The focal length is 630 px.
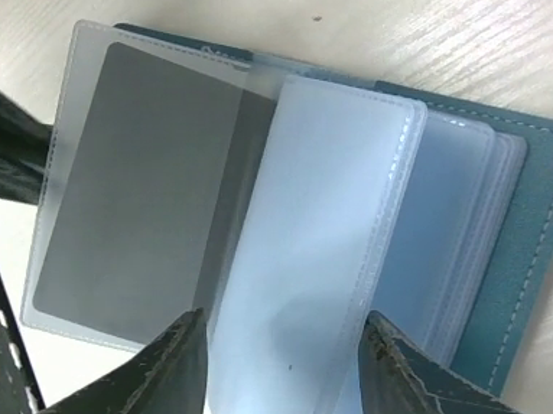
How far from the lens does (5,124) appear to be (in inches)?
6.98

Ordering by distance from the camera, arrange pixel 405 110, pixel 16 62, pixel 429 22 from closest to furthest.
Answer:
1. pixel 405 110
2. pixel 429 22
3. pixel 16 62

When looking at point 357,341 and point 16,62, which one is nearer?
point 357,341

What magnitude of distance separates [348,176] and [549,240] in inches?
1.97

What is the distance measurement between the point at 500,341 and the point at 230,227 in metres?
0.083

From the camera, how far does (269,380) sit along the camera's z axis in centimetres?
16.0

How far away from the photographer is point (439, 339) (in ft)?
0.515

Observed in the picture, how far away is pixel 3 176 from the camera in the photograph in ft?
0.589

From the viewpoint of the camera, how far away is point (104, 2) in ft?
0.763

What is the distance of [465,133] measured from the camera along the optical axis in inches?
6.06

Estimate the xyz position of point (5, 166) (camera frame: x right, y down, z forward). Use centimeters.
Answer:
(-7.6, -1.1, 17.7)

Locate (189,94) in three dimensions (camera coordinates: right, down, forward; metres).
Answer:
(-0.025, -0.033, 0.187)

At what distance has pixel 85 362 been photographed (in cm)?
23.7

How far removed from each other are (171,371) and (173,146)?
9.8cm

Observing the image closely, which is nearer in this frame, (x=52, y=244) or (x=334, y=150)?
(x=334, y=150)

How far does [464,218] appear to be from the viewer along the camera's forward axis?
15.4 cm

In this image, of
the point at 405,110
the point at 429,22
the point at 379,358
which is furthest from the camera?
the point at 429,22

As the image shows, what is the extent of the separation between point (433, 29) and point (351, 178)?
0.052m

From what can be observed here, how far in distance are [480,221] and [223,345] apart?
3.04 inches

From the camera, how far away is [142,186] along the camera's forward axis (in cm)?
18.8

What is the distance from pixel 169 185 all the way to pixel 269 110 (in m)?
0.037

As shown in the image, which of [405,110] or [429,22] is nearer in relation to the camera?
[405,110]

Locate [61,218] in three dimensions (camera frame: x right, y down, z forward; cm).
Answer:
(-6.4, 0.4, 18.7)
